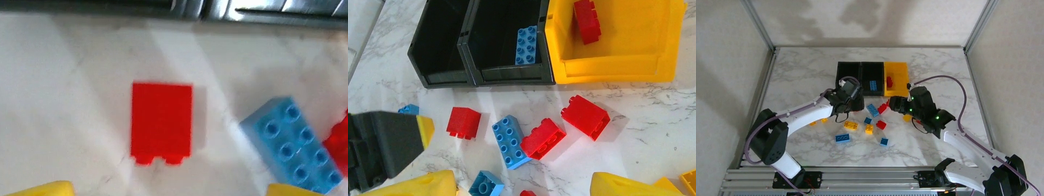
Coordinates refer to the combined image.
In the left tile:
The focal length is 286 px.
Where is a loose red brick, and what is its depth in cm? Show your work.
Pixel: (162, 121)
Endpoints: (160, 157), (162, 83)
Apparent size = sqrt((162 - 160)^2 + (157 - 83)^2) = 74 px
Physical size ≈ 3.8 cm
Distance from the camera = focal length * physical size / apparent size = 286 * 3.8 / 74 = 14.7 cm
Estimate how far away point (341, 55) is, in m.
0.20
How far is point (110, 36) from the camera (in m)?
0.17
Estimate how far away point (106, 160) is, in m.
0.17
